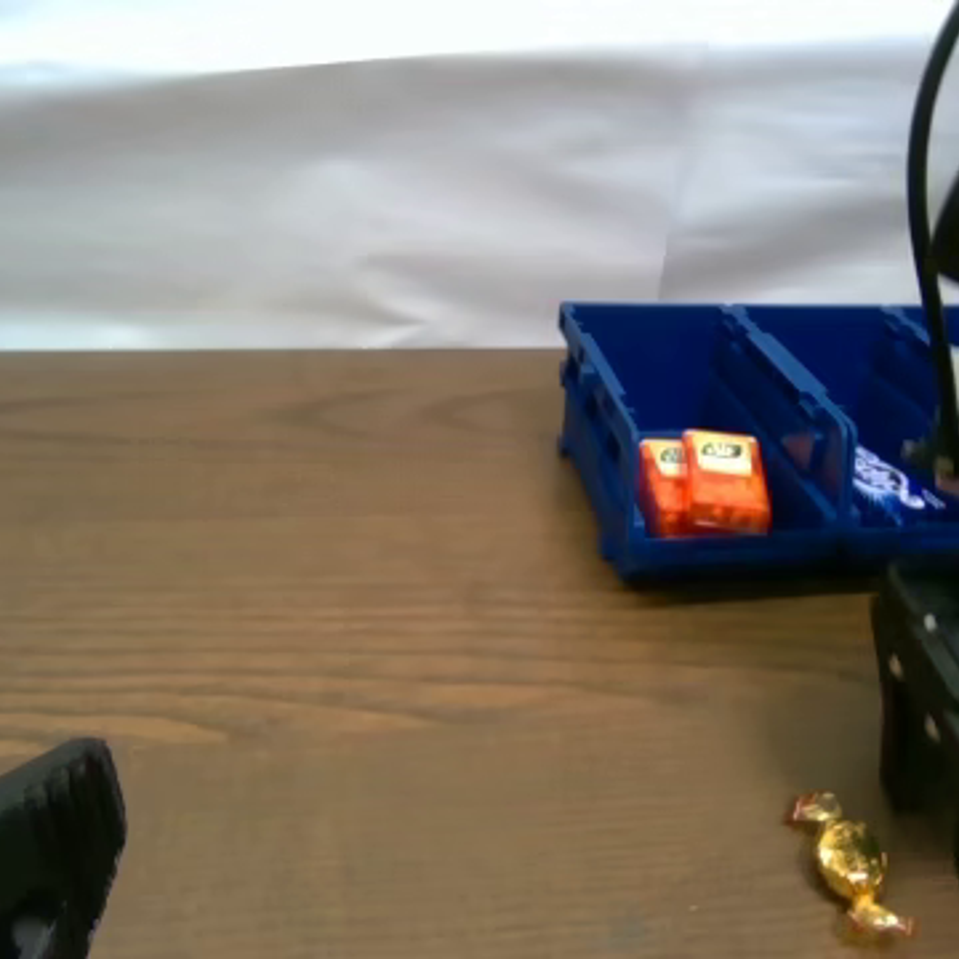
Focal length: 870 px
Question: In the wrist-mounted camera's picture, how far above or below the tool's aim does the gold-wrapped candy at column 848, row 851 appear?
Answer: down by 15.0cm

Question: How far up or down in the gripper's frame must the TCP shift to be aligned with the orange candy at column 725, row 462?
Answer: down by 9.8cm

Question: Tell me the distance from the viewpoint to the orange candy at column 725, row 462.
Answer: 40.3cm

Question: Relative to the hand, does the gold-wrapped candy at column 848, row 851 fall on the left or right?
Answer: right

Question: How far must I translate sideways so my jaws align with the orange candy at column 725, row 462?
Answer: right by 7.7cm

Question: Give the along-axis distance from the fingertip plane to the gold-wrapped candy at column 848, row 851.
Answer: 12.5cm

